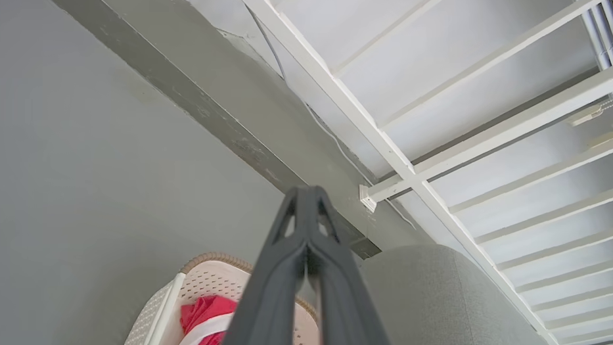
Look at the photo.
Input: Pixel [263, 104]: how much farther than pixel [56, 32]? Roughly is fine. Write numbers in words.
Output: twenty-eight centimetres
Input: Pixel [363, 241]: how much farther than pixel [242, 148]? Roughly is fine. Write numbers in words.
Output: seventeen centimetres
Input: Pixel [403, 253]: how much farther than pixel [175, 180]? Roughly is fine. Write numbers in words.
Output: nine centimetres
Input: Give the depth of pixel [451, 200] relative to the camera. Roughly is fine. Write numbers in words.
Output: one hundred nineteen centimetres
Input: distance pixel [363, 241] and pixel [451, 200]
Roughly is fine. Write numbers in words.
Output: forty-seven centimetres
